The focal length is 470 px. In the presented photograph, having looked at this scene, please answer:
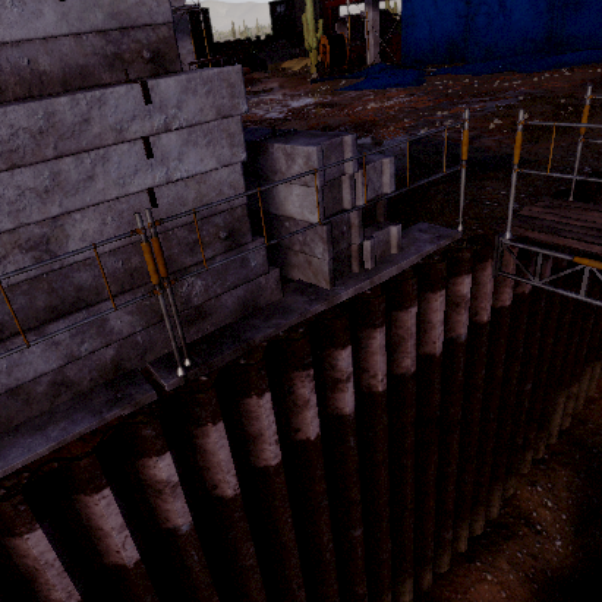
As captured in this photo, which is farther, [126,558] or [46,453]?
[126,558]

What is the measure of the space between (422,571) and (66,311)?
295 inches

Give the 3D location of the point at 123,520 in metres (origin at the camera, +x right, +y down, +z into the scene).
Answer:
(-1.41, 1.73, 3.66)

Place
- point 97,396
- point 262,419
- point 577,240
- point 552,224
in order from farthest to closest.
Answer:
point 552,224 > point 577,240 > point 262,419 > point 97,396

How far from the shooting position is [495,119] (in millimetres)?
11125

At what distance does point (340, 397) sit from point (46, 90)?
387cm

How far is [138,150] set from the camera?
3.44m

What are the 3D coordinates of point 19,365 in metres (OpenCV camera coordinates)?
(-2.11, 0.48, 3.38)

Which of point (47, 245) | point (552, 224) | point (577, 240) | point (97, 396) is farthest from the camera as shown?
point (552, 224)

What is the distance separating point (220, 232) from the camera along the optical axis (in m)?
4.16

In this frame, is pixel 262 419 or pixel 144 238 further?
pixel 262 419

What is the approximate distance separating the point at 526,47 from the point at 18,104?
76.7 feet

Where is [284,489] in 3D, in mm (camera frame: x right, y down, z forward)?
(-184, 1929, 4853)

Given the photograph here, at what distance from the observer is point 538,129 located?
32.6 feet

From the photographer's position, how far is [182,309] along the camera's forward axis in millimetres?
4143

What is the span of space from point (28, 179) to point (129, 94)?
0.94 metres

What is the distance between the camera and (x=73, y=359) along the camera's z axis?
11.9ft

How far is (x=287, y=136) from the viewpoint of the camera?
476 cm

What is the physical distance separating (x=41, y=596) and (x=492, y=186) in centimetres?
742

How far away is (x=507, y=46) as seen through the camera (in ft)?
69.9

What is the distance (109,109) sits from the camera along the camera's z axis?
3240 millimetres

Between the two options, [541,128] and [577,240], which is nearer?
[577,240]

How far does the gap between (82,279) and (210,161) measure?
140 centimetres
